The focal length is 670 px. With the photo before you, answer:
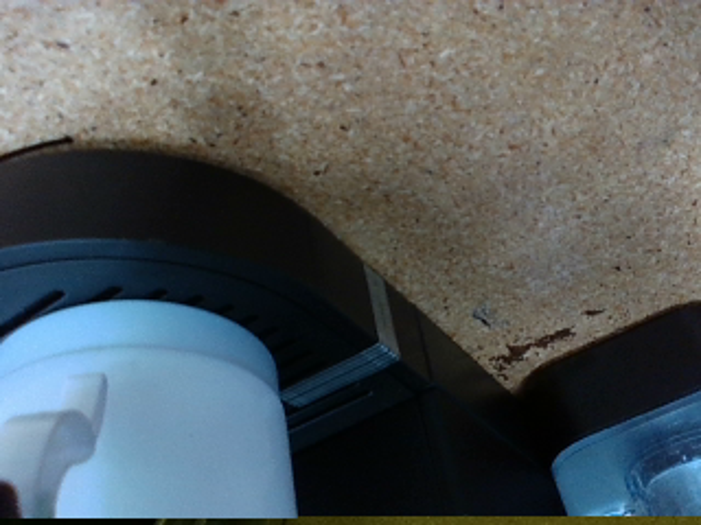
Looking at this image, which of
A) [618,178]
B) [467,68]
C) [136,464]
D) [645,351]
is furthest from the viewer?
[645,351]

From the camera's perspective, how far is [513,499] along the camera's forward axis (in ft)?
0.623

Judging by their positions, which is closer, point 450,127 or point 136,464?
point 136,464

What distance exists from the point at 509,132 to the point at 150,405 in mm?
99

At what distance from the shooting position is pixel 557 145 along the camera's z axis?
0.534ft

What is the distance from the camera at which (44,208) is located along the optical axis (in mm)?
128

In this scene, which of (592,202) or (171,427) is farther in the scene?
(592,202)

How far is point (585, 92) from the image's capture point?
15.2 centimetres

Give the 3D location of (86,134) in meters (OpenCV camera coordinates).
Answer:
(-0.057, -0.026, 0.141)

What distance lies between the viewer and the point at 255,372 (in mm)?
144

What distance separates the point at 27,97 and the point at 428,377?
114 millimetres

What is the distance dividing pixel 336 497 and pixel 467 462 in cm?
3.6

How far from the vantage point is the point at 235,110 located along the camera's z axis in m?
0.142

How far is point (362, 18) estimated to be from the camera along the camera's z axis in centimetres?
13.1

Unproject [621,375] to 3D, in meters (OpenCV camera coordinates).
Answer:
(0.085, 0.038, 0.222)

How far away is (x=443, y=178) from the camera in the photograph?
0.165 m

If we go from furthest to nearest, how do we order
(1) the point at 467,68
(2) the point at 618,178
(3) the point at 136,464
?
(2) the point at 618,178
(1) the point at 467,68
(3) the point at 136,464

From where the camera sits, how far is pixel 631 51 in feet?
0.479

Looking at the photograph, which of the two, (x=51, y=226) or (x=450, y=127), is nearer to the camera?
(x=51, y=226)

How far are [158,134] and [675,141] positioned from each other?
0.406ft

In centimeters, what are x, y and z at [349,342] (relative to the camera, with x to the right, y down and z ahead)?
(-0.3, 1.9, 15.8)

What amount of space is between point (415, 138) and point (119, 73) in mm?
64

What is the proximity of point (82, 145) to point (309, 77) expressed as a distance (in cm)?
5.0
